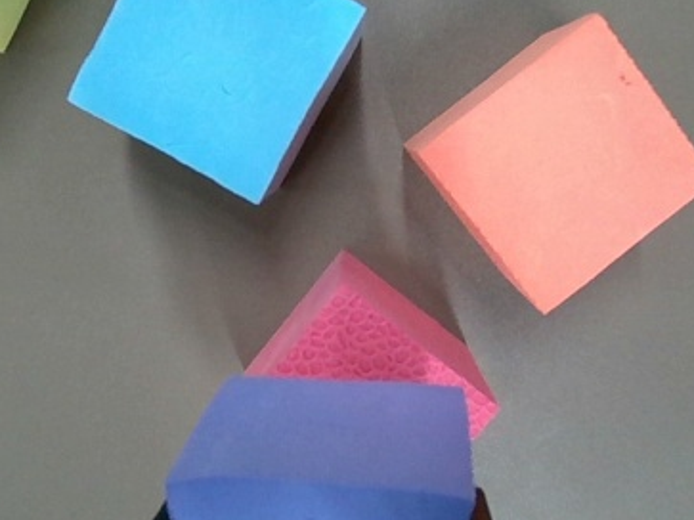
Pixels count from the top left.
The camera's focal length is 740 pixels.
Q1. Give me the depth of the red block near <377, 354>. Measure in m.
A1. 0.212 m

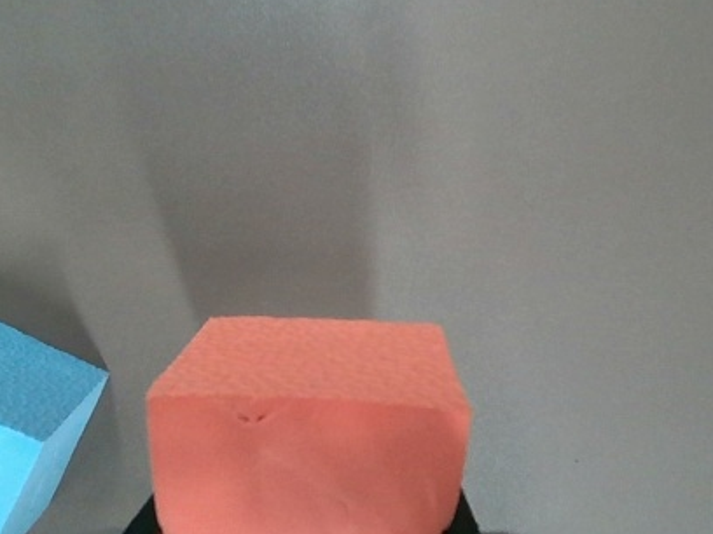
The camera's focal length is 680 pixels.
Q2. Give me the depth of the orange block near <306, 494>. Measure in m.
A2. 0.124 m

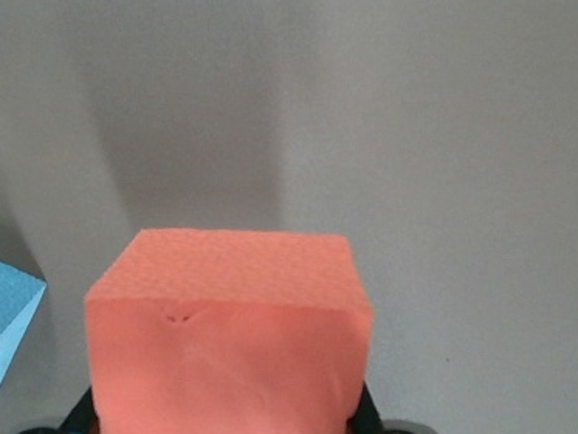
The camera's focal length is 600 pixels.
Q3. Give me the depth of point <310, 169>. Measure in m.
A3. 0.255 m

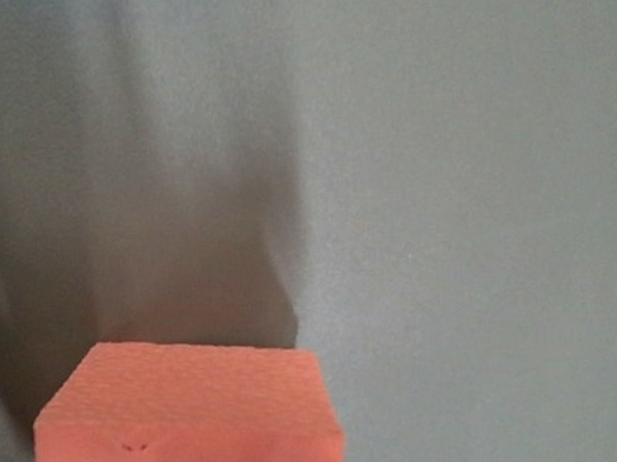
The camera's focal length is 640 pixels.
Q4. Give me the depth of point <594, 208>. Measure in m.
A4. 0.195 m

